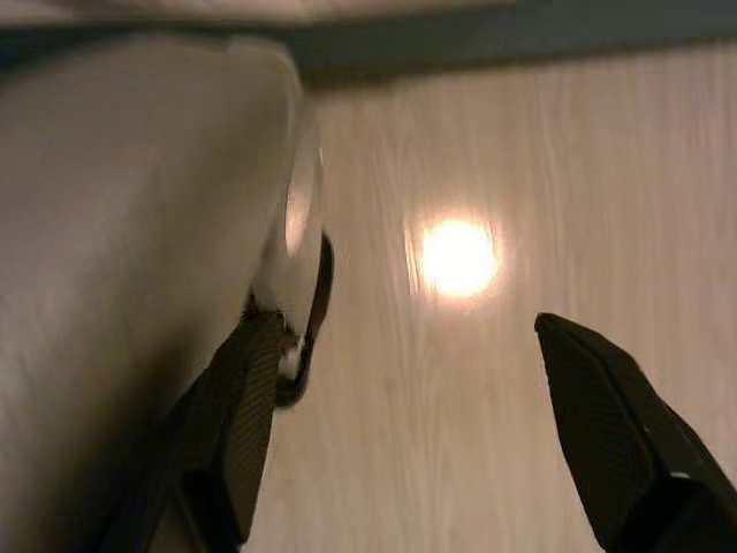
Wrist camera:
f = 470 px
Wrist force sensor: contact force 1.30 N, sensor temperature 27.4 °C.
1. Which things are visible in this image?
The image shows two black gripper fingers, a large pale blurred object, a small dark-edged item beside one finger, a light wood-grain surface with a bright reflection, and a dark strip.
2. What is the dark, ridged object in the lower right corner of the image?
A gripper finger
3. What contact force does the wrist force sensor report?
1.30 N
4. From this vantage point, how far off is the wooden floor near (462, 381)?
546 mm or so.
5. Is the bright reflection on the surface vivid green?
No, the bright reflection is white with a warm tint.
